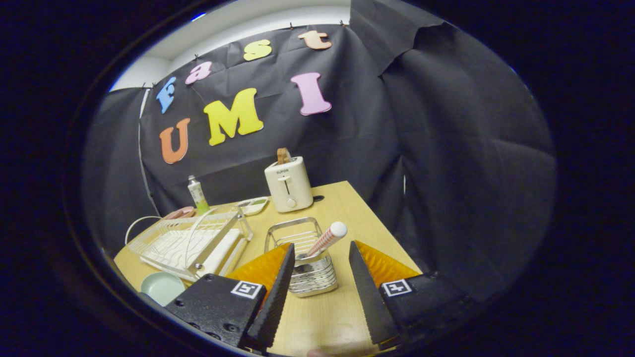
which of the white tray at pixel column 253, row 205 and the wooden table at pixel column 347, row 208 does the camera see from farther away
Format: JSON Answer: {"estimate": "white tray"}
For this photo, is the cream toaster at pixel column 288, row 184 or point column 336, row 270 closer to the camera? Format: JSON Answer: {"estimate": "point column 336, row 270"}
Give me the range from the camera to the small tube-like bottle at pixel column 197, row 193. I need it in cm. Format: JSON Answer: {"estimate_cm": 53.0}
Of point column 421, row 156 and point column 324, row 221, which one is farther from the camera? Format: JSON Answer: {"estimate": "point column 421, row 156"}
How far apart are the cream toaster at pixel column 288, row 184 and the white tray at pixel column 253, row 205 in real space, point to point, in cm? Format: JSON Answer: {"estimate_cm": 25.3}
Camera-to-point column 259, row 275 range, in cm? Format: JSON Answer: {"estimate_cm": 8.2}
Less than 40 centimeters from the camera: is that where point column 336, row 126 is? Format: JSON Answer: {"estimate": false}
